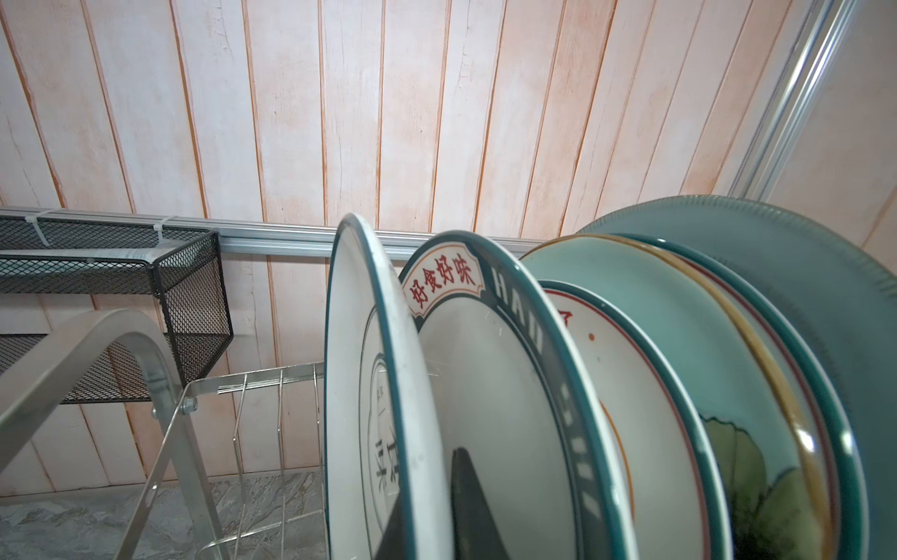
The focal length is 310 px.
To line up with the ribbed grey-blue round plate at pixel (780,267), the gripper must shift right.
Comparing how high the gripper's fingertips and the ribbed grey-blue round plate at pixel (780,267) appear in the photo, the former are lower.
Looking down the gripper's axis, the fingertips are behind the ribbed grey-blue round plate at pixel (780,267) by 7 centimeters.
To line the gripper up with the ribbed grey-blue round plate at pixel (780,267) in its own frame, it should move 15 centimeters to the right and 3 centimeters up.
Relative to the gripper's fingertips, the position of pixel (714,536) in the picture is lower.
